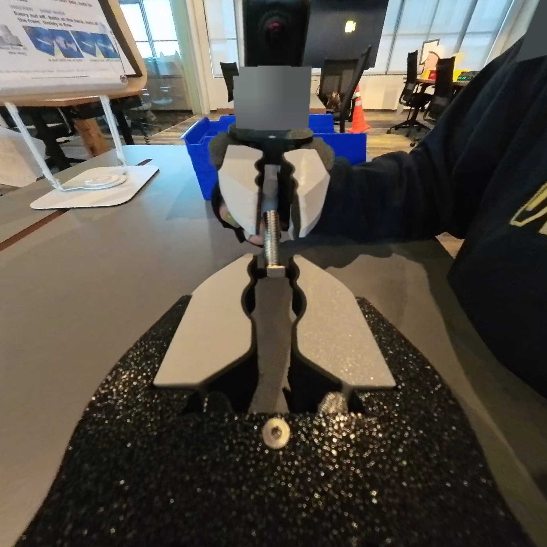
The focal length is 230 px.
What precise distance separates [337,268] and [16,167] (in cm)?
289.3

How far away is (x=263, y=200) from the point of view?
0.189 meters

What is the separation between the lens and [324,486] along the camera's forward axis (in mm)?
43

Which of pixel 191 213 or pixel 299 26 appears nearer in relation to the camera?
pixel 299 26

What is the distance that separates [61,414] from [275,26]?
30.0 cm

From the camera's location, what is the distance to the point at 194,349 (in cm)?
7.2

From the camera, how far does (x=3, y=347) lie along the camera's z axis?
7.71 inches

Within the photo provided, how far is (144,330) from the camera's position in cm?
20.8

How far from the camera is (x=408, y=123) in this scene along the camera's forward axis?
396.9 cm

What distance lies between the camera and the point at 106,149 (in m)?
3.105

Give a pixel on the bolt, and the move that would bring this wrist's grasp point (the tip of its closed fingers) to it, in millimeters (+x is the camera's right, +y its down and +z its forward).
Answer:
[271,236], offset (-1, -11, -19)

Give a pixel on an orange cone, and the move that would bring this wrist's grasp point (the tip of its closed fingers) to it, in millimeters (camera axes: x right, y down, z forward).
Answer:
(358, 111), offset (1340, -2538, 3459)

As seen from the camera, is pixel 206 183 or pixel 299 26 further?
pixel 206 183

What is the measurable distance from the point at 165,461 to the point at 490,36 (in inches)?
308.22

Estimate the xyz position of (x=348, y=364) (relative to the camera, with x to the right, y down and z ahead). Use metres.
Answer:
(0.022, 0.027, 0.068)

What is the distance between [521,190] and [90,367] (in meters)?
0.370

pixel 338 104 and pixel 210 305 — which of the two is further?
pixel 338 104

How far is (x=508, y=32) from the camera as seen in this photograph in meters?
4.356

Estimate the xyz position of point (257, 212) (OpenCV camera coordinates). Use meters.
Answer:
(-0.008, -0.033, 0.122)

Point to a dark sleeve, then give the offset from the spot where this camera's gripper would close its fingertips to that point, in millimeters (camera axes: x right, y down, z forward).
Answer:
(414, 192), offset (178, -93, 146)

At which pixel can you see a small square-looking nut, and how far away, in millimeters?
(275,271), 121 millimeters

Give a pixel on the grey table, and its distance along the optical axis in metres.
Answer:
(103,281), 0.257 metres
